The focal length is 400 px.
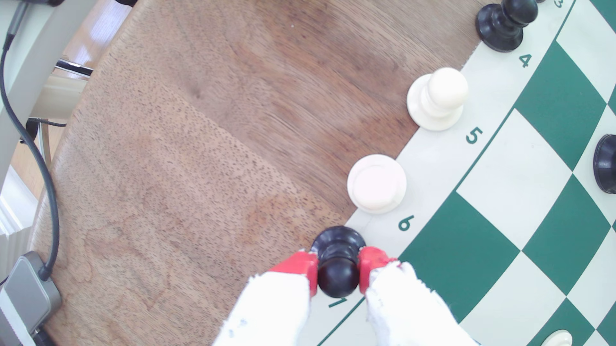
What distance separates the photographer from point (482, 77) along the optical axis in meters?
0.121

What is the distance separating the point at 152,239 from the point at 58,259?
61mm

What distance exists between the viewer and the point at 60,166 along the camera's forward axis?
0.440ft

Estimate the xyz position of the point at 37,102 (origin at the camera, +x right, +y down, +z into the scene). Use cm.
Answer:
(-22.1, -6.1, 21.7)

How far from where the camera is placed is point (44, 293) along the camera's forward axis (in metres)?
0.132

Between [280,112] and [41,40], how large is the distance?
0.146 m

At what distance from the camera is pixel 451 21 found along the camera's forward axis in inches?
4.70

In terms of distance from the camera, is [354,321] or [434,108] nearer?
[434,108]

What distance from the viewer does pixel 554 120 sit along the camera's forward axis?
0.121 m

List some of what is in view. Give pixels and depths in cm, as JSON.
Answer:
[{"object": "black pawn", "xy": [503, 23], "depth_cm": 10.7}]

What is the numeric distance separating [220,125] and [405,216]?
6.8cm

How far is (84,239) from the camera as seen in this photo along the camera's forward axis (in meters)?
0.137

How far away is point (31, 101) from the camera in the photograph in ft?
0.540

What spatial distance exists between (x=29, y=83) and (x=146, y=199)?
0.398 feet

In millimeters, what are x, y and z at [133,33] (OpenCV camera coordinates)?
(-73, -57, 125)

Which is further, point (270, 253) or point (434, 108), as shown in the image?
point (270, 253)

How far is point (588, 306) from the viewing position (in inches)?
5.06
